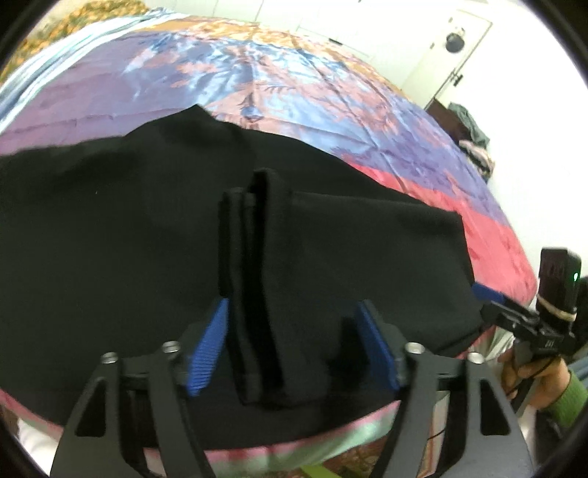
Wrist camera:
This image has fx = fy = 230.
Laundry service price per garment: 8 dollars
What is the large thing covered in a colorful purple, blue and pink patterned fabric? It is a bed with a colorful bedspread on it.
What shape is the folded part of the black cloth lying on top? Roughly rectangular
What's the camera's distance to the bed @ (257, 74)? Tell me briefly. About 32.4 centimeters from the camera.
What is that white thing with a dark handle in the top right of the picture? A door
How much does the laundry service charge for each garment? The laundry service charges 8 dollars per garment.
